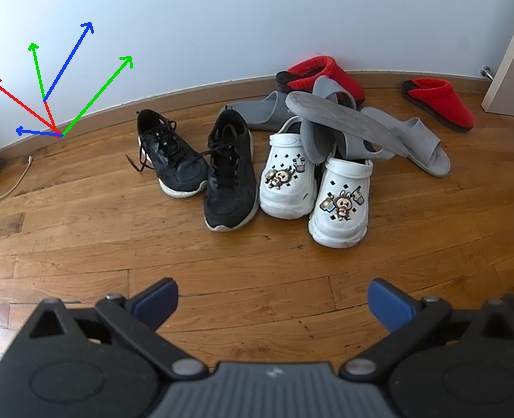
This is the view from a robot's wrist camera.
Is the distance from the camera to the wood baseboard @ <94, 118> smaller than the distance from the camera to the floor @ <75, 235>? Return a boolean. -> False
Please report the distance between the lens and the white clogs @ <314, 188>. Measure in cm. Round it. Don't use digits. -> Forty-seven centimetres
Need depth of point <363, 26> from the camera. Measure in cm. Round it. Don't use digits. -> Fifty-three centimetres
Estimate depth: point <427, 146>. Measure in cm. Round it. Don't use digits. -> Fifty-three centimetres
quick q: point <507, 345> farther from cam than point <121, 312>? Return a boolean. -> False
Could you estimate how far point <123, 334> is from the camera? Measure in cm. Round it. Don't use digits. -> Seven centimetres
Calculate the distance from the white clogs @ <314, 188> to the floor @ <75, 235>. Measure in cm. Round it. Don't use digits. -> Forty-nine centimetres
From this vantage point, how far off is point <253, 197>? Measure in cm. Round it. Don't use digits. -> Fifty centimetres
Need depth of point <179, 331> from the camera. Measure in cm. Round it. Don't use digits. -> Forty-four centimetres
